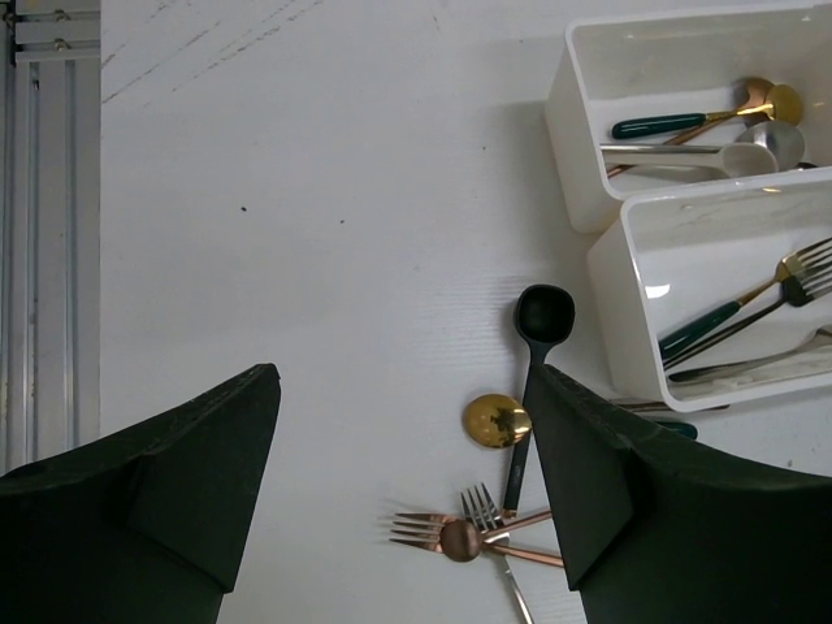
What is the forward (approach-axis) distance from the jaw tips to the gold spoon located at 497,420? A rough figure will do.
10 centimetres
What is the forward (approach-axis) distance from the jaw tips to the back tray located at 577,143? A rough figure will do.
26 centimetres
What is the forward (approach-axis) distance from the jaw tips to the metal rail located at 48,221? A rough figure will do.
25 centimetres
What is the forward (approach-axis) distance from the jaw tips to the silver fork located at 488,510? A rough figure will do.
5 centimetres
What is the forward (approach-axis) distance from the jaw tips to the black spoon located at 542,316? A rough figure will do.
17 centimetres
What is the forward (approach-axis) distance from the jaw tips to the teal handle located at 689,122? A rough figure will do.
33 centimetres
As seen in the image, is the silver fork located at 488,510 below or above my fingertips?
below
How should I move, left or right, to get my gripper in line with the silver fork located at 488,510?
right
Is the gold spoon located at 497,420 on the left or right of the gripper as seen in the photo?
right
